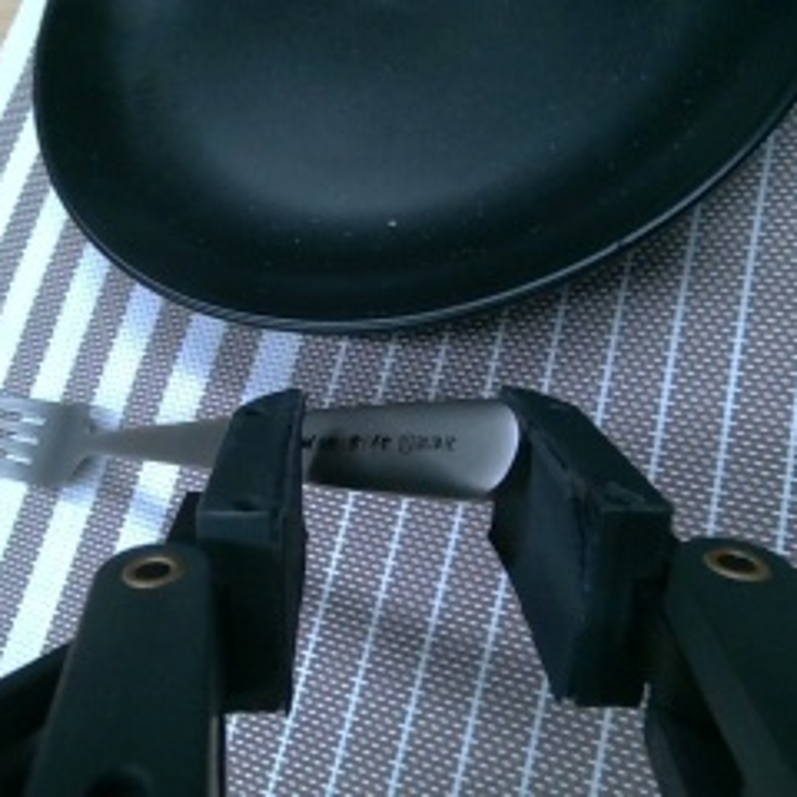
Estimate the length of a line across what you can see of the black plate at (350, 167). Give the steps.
Actual size ~ 16.8 cm
Edge pixels: (48, 166), (728, 166)
Size in pixels = 728 - 48 = 680 px
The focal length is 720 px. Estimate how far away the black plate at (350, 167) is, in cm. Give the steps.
Depth = focal length * actual size / size in pixels = 720 * 16.8 / 680 = 17.8 cm
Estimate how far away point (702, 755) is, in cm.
6.7
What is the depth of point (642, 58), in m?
0.178
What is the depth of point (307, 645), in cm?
16.5
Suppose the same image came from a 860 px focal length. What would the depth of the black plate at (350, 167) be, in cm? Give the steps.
Depth = focal length * actual size / size in pixels = 860 * 16.8 / 680 = 21.2 cm
